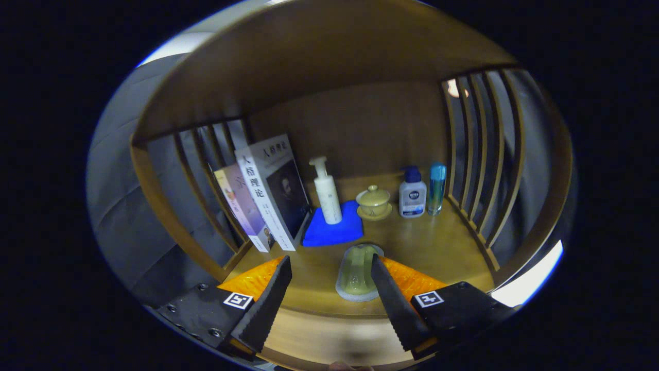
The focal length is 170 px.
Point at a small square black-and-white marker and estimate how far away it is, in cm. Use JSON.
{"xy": [429, 299], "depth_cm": 5.8}
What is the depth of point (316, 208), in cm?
48.9
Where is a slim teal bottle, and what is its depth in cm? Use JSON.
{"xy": [438, 169], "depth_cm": 29.8}
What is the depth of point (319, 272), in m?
0.283
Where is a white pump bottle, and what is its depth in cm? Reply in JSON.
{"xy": [326, 188], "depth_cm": 36.1}
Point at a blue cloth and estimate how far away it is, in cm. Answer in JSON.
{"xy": [323, 235], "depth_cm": 35.3}
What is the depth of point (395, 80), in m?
0.287
